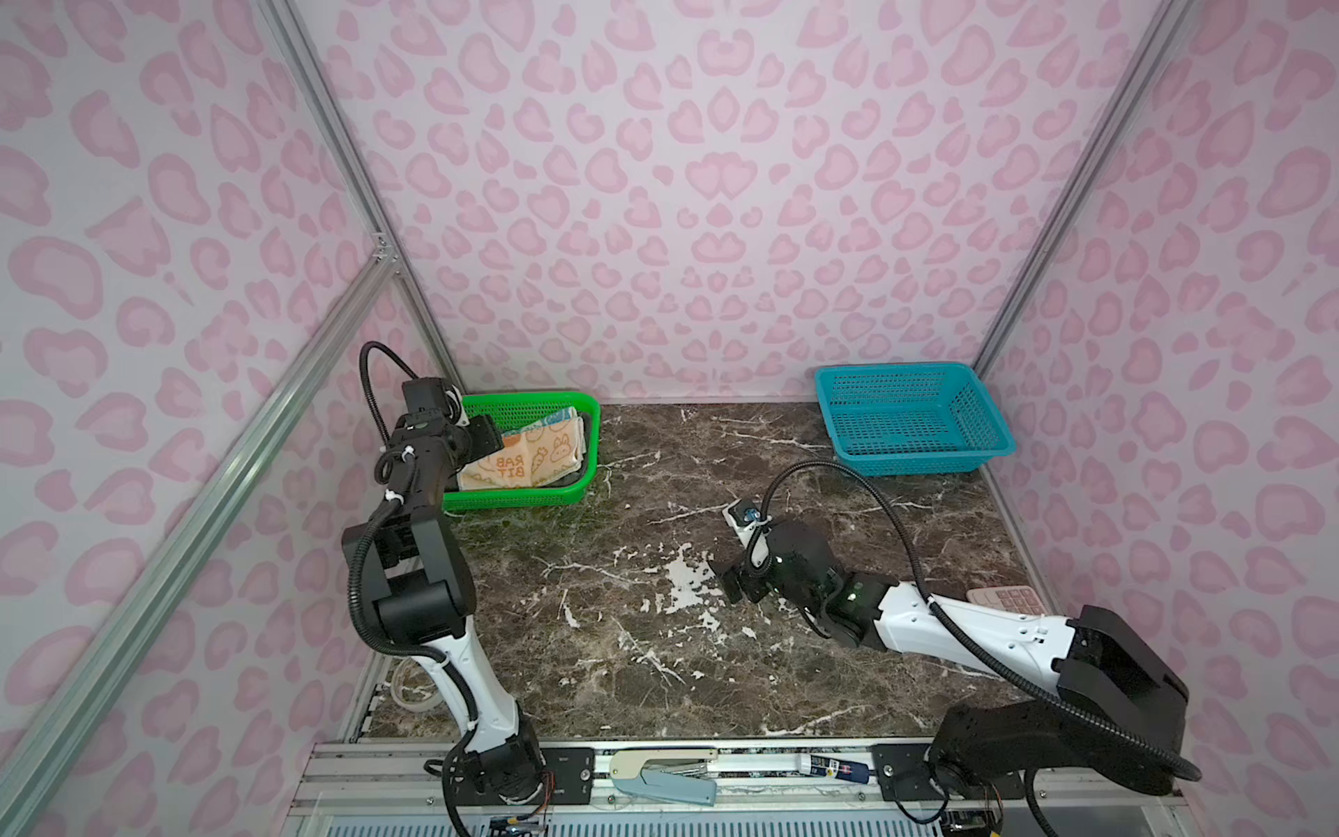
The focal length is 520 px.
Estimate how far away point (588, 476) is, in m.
0.975
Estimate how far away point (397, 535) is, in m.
0.543
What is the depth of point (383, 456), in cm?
65.0
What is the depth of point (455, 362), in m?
1.173
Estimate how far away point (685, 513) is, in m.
1.036
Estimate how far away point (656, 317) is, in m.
1.097
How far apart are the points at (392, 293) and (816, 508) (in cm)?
91.4
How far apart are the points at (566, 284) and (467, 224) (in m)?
0.199
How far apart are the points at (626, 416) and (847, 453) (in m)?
0.499
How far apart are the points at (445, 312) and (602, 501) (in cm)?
50.7
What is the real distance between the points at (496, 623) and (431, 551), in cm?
43.4
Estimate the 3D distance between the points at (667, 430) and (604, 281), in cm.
34.6
